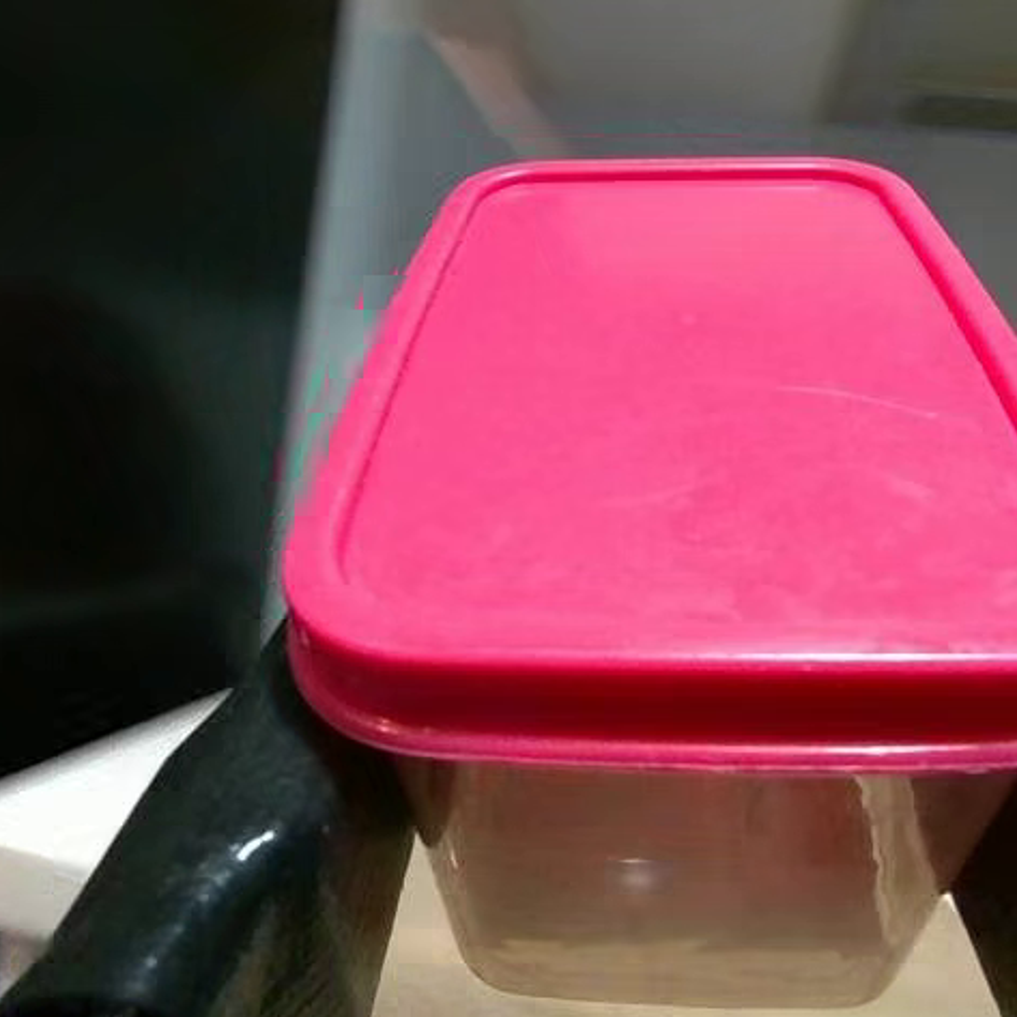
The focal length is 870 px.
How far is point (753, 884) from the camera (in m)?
0.077
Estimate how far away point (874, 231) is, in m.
0.095
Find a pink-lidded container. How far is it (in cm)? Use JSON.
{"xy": [712, 553], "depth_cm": 6.1}
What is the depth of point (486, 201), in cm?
10.6
